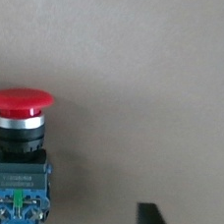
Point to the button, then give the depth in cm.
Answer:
(19, 156), 21.6 cm

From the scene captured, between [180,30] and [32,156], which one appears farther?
[180,30]

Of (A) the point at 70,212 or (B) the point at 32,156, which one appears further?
(A) the point at 70,212

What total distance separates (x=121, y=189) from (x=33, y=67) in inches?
3.77

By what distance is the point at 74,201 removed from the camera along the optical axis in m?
0.249

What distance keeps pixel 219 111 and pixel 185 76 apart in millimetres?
32

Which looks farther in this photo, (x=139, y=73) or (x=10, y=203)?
(x=139, y=73)

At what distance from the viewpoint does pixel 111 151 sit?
0.811 feet

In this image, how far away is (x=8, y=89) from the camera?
224 mm

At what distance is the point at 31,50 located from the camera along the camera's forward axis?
0.228 meters

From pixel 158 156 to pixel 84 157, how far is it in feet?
0.154

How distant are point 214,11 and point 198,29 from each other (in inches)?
0.59

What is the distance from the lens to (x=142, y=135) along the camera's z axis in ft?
0.815

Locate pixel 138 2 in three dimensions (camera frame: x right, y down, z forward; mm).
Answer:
(16, -68, 233)

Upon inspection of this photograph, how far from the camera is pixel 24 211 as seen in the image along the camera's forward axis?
0.219 m

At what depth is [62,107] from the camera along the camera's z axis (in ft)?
0.778

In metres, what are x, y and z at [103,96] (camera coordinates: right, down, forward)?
(-0.006, -0.010, 0.240)

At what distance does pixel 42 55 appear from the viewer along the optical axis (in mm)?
230
